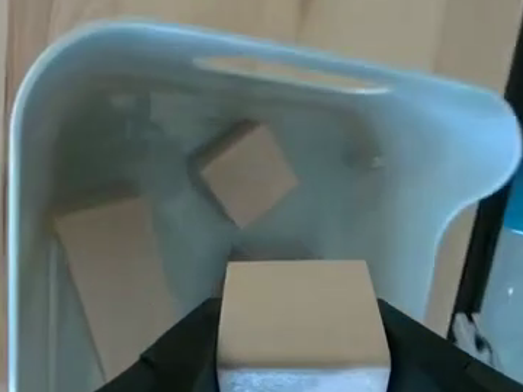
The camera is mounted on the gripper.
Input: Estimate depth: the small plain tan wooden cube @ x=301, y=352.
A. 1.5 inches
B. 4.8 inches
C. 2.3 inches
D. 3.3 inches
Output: D
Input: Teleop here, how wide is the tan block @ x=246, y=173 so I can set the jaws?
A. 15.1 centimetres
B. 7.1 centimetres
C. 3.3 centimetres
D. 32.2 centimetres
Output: C
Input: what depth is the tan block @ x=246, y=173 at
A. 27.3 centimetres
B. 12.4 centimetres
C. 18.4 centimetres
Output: C
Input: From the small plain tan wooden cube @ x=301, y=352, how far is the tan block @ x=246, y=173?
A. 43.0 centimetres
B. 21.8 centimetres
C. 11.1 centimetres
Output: C
